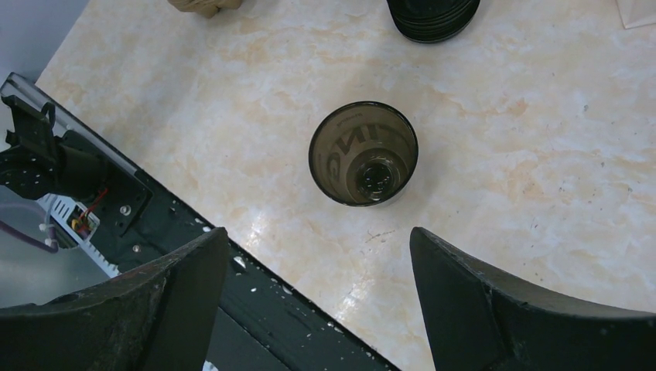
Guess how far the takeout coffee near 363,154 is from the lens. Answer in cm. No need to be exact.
35
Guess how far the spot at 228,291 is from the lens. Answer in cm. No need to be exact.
38
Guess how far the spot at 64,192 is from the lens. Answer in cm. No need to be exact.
41
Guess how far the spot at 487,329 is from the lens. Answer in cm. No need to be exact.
8
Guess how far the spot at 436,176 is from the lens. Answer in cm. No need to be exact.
34
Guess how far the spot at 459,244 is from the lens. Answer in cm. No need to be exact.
32
